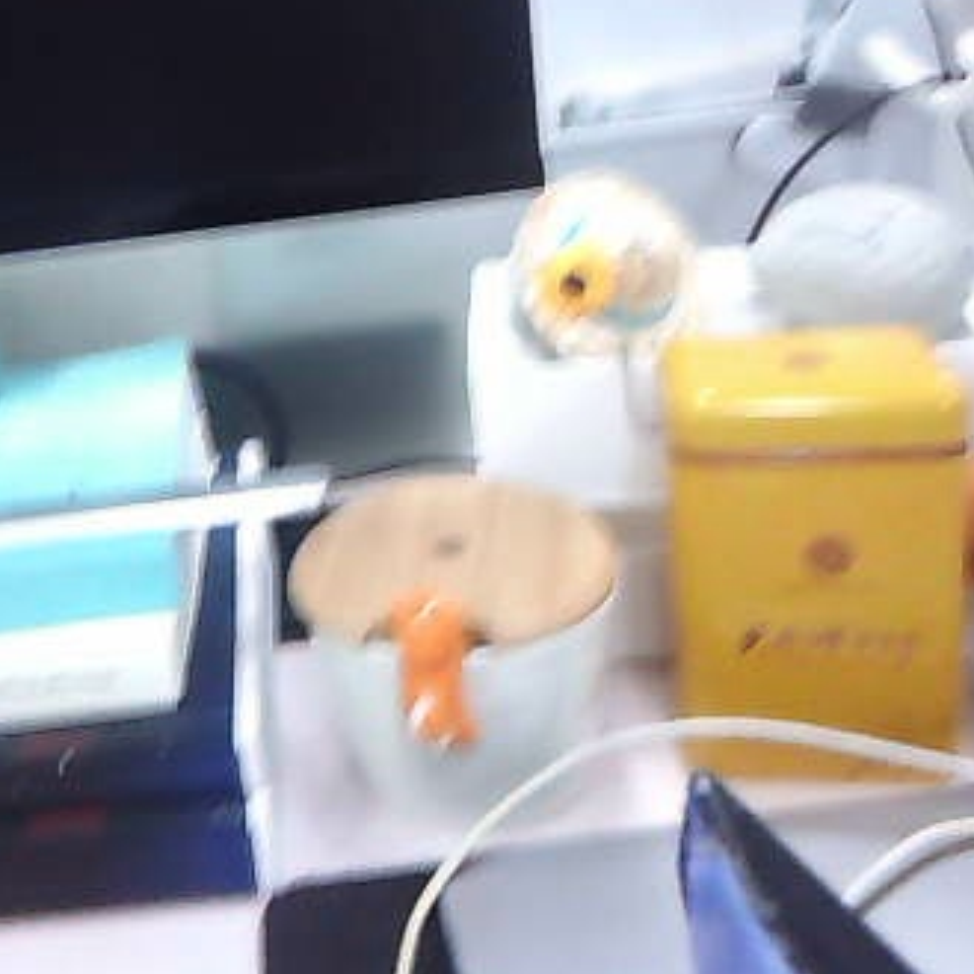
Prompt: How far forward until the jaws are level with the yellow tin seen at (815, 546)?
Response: 24.5 centimeters

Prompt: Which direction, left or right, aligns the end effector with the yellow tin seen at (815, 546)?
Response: right

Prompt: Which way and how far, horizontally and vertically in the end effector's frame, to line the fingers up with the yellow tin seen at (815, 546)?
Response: right 16.1 centimeters; down 19.5 centimeters

